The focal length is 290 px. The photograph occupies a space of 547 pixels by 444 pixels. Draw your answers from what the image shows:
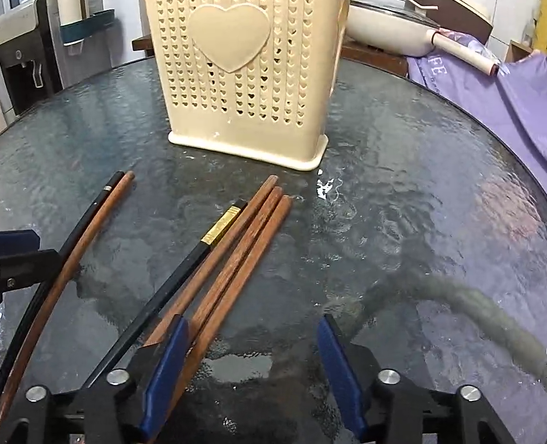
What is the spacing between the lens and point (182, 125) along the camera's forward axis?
0.760 feet

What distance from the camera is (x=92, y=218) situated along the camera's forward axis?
171 mm

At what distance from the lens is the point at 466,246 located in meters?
0.18

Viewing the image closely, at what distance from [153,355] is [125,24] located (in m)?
1.06

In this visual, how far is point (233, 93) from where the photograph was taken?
7.65 inches

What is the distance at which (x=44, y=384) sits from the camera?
97 mm

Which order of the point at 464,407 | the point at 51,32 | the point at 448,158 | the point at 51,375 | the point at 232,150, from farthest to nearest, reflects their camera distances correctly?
the point at 51,32
the point at 448,158
the point at 232,150
the point at 51,375
the point at 464,407

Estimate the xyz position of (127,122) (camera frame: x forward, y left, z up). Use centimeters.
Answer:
(27.9, 15.6, 11.2)

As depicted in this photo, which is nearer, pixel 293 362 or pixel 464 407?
pixel 464 407

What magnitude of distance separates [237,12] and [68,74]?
0.87 meters

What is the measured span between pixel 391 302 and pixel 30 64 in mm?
1095

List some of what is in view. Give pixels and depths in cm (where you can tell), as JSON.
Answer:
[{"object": "water dispenser", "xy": [18, 61]}, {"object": "pan", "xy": [394, 23], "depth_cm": 54.2}]

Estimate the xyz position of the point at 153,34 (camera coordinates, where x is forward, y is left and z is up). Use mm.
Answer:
(172, 85, 143)

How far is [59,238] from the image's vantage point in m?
0.16

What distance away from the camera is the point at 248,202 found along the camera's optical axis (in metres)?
0.20

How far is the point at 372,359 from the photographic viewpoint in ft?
0.28

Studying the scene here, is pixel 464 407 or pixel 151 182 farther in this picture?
pixel 151 182

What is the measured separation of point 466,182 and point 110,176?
0.32 metres
